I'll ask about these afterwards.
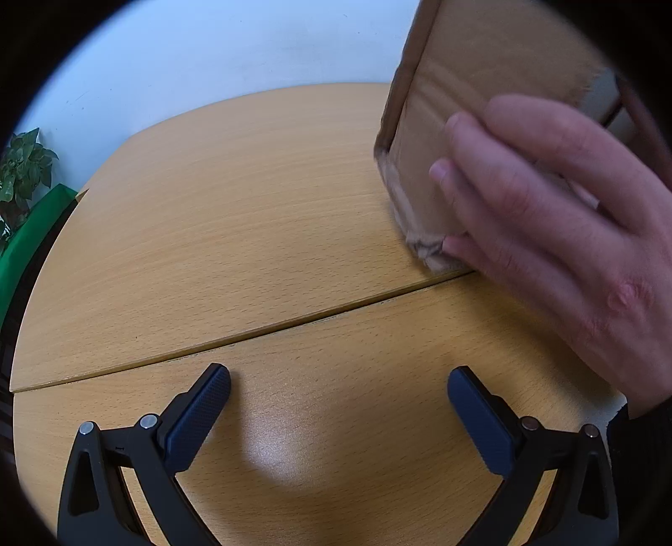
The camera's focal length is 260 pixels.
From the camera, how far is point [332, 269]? 14.8 cm
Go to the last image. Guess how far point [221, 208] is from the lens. 17.4 cm
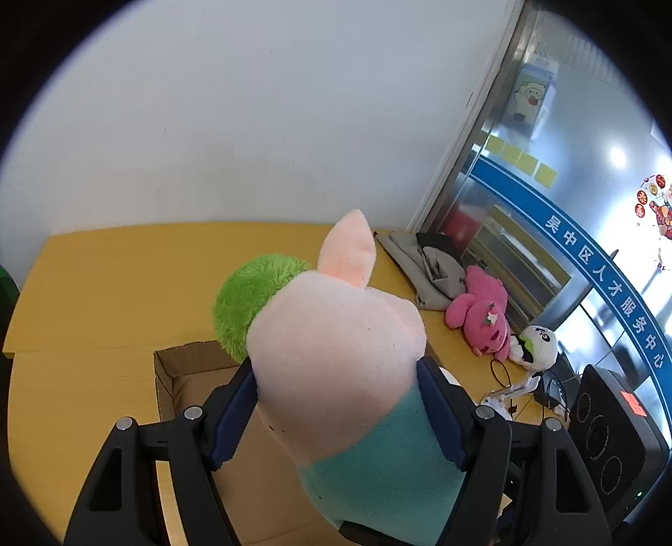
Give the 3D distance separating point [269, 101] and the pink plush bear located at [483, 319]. 71.6 cm
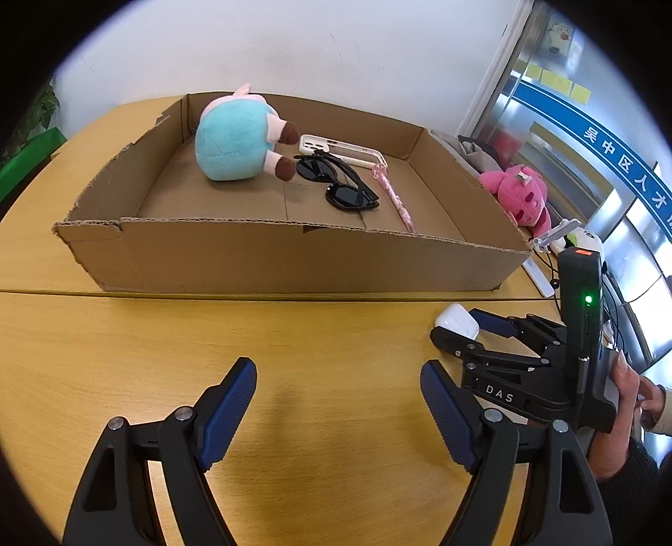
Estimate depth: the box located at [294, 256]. 15.7 cm
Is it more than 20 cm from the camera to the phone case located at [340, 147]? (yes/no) yes
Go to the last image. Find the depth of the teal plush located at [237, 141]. 20.6 cm
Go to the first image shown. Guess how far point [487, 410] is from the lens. 7.0 cm
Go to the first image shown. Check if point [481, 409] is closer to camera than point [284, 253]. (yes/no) yes
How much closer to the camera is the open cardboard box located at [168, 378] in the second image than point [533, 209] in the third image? 14.6 cm
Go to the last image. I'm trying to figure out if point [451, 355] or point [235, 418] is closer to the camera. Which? point [235, 418]
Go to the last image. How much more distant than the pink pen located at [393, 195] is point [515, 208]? 12.7 cm
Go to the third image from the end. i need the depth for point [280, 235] 16.2 cm
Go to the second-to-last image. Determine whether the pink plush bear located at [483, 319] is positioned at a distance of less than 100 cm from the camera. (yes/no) yes
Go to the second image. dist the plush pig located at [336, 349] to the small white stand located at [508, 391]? 52.6 cm
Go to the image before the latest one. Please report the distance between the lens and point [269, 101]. 45.6 cm
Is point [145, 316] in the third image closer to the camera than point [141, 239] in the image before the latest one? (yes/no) yes
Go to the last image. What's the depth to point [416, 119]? 76.7 cm
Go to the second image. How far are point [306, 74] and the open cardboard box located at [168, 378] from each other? 65.2 cm
